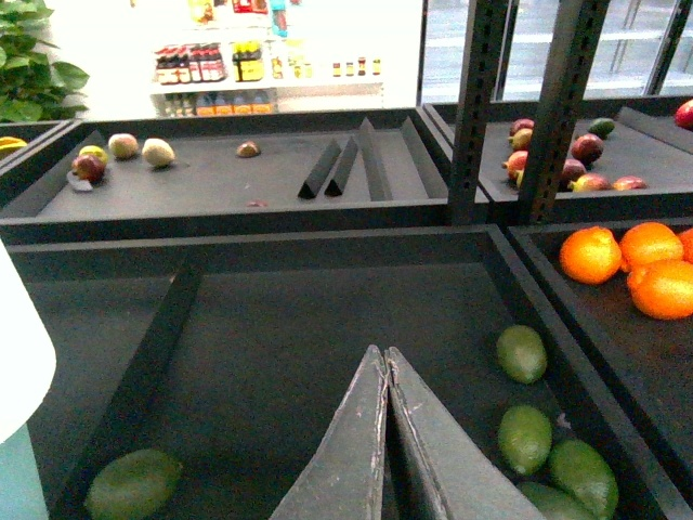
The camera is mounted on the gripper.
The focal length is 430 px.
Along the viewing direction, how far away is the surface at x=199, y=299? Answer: 769 millimetres
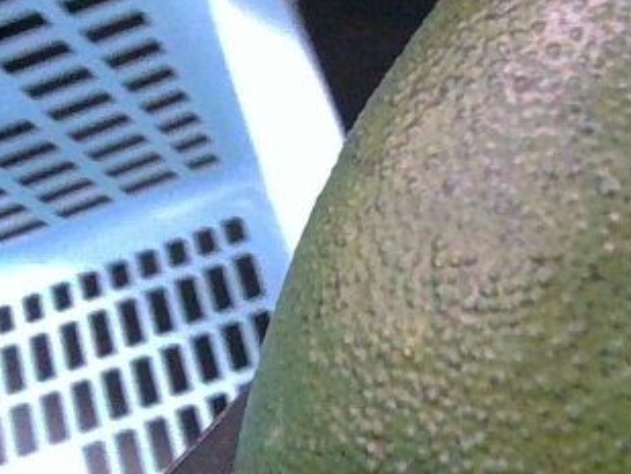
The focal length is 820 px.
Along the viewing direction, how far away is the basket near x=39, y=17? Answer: 279 millimetres
